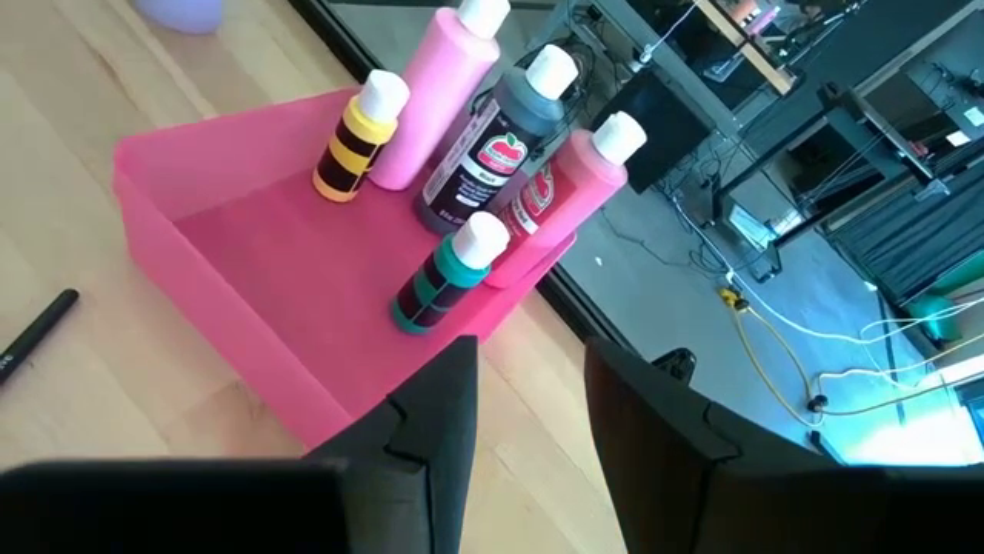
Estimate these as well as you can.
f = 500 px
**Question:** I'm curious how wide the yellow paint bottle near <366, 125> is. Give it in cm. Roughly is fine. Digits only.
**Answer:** 3

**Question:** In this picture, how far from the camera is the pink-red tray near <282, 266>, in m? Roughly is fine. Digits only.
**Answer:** 0.31

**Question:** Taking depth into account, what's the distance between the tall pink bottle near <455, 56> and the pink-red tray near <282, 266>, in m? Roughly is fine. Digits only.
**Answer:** 0.17

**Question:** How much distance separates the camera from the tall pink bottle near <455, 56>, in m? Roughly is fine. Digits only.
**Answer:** 0.32

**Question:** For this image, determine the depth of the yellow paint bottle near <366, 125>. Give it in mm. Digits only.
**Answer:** 318

